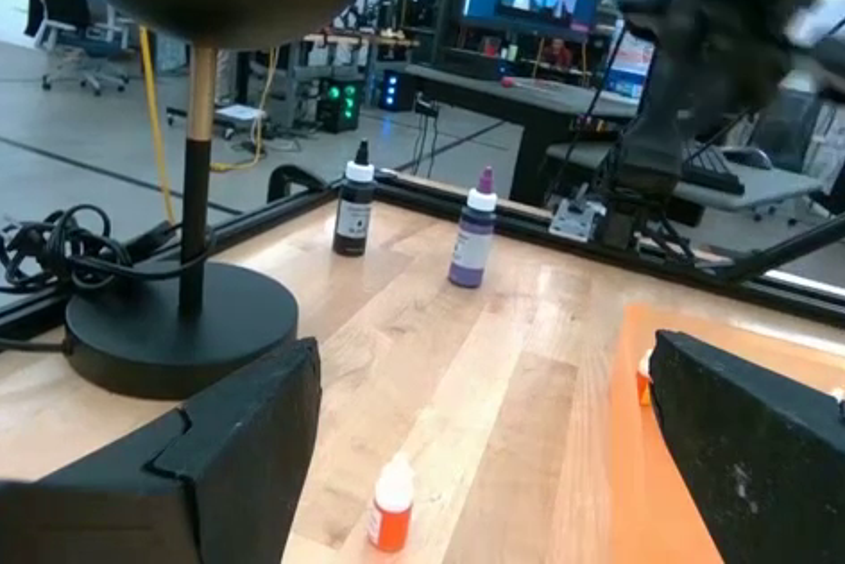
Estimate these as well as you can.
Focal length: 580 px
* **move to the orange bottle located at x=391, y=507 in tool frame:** 28 mm left / 153 mm down / 117 mm forward
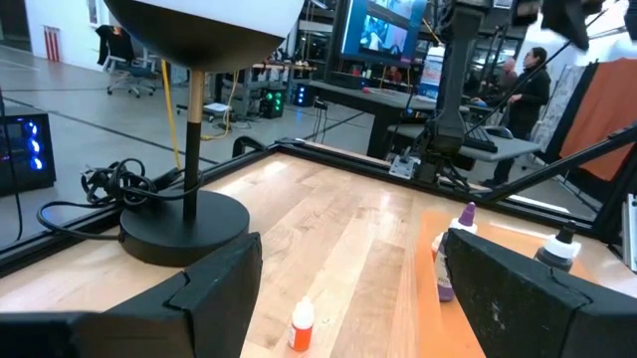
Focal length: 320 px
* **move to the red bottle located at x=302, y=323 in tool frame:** 27 mm left / 151 mm down / 119 mm forward
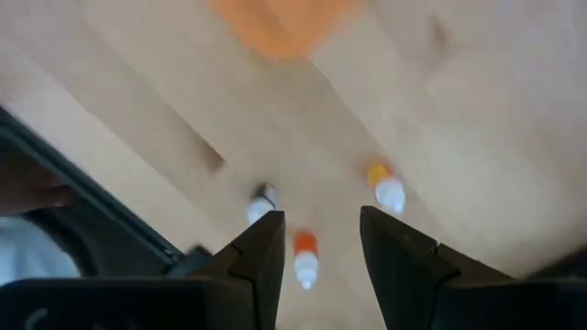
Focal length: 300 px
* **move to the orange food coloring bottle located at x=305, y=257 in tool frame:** 2 mm left / 89 mm down / 92 mm forward
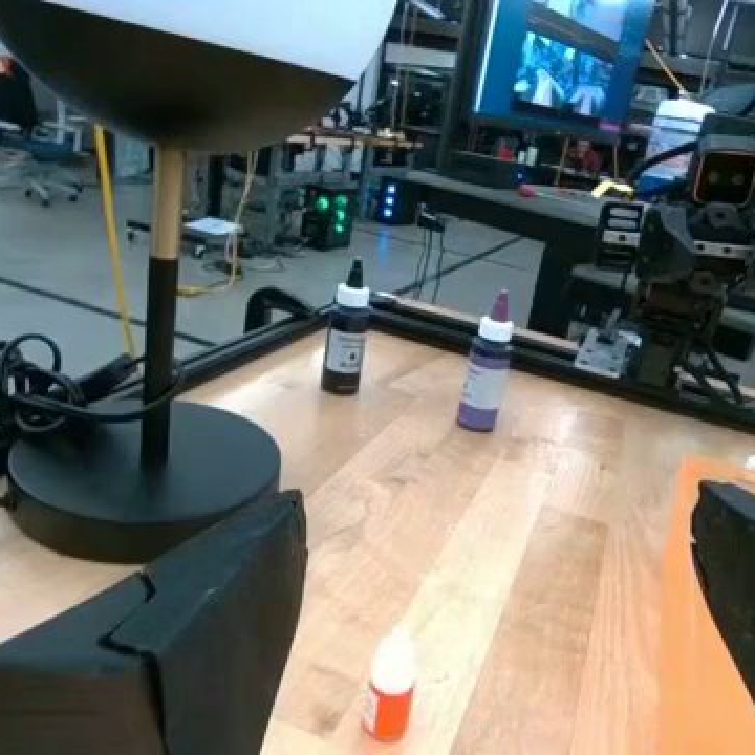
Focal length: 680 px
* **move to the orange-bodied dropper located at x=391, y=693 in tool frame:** 27 mm left / 154 mm down / 117 mm forward
